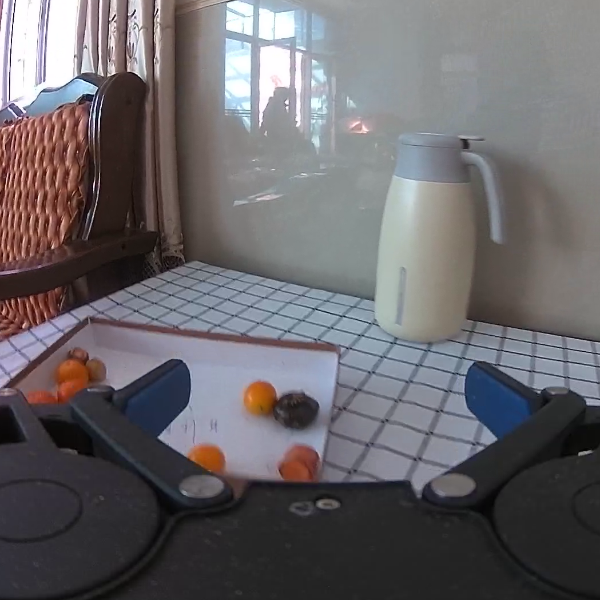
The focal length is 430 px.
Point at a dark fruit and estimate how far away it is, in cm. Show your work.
Location: (296, 410)
Edge pixels: (278, 400), (314, 421)
Apparent size = √((314 - 278)² + (421 - 400)²) = 42 px
Physical size ≈ 4.0 cm
Depth = focal length × physical size / apparent size = 430 × 4.0 / 42 = 41.0 cm
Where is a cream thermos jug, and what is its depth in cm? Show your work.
Location: (426, 253)
Edge pixels: (425, 341), (457, 136)
Apparent size = √((457 - 425)² + (341 - 136)²) = 207 px
Physical size ≈ 27.0 cm
Depth = focal length × physical size / apparent size = 430 × 27.0 / 207 = 56.1 cm
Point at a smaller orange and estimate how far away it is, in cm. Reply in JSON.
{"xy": [203, 455], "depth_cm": 31.7}
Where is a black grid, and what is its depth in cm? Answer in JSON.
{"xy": [401, 421], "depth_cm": 41.2}
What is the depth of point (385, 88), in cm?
63.7
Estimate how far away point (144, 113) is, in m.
0.80
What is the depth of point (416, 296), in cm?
54.4
